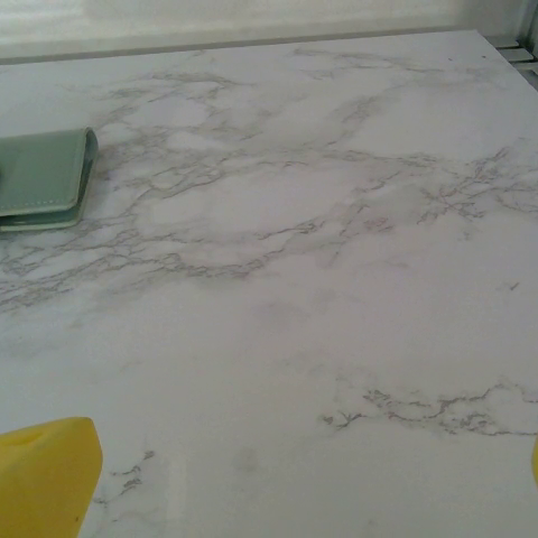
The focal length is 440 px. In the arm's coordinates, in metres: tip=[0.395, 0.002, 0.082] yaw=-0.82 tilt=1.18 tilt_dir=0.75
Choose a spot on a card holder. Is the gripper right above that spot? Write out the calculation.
Card holder: pixel (34, 179)
Spot straight below the gripper: (319, 527)
Error right in the picture ≈ -0.154 m
Error up in the picture ≈ 0.160 m
Picture right, in the arm's axes = (cos(yaw), sin(yaw)) = (cos(-0.82), sin(-0.82)) = (0.682, -0.731)
Picture up, in the arm's axes = (-sin(yaw), cos(yaw)) = (0.731, 0.682)
Move = error right * picture right + error up * picture up = -0.154 * (0.682, -0.731) + 0.160 * (0.731, 0.682) = (0.012, 0.222) m
New position = tip + move = (0.395, 0.002) + (0.012, 0.222) = (0.407, 0.224) m
Length of the move = sqrt(0.012^2 + 0.222^2) = 0.222 m
Lined up (within 0.02 m)? 0.222 >= 0.02, so no
